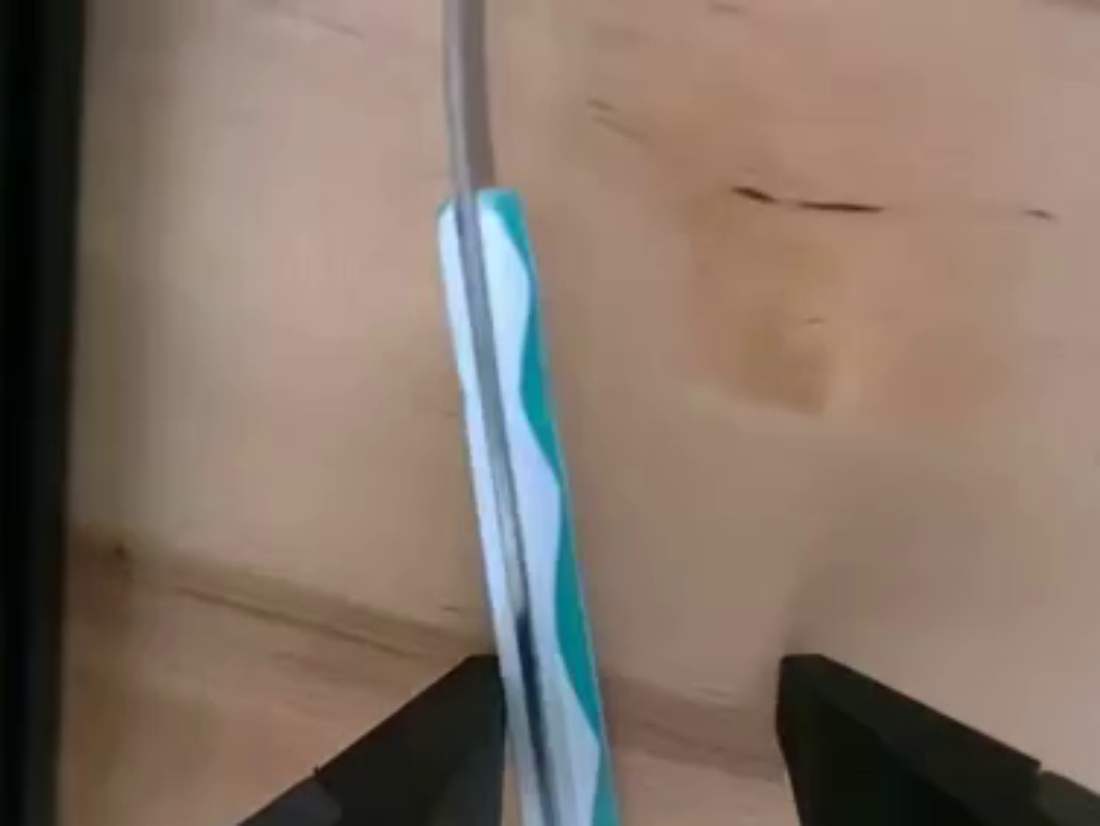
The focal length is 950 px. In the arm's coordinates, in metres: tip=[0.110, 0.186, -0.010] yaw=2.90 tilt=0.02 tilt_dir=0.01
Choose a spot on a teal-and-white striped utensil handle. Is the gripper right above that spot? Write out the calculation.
Teal-and-white striped utensil handle: at (529, 526)
Going straight down, the gripper lands at: (646, 699)
Error right in the picture ≈ -0.014 m
Error up in the picture ≈ 0.022 m
Picture right, in the arm's axes = (cos(yaw), sin(yaw)) = (cos(2.90), sin(2.90)) = (-0.971, 0.239)
Picture up, in the arm's axes = (-sin(yaw), cos(yaw)) = (-0.239, -0.971)
Move = error right × picture right + error up × picture up = -0.014 × (-0.971, 0.239) + 0.022 × (-0.239, -0.971) = (0.008, -0.025) m
New position = tip + move = (0.110, 0.186) + (0.008, -0.025) = (0.118, 0.161) m
Length of the move = √(0.008² + (-0.025)²) = 0.026 m
Lined up (within 0.02 m)? 0.026 ≥ 0.02, so no
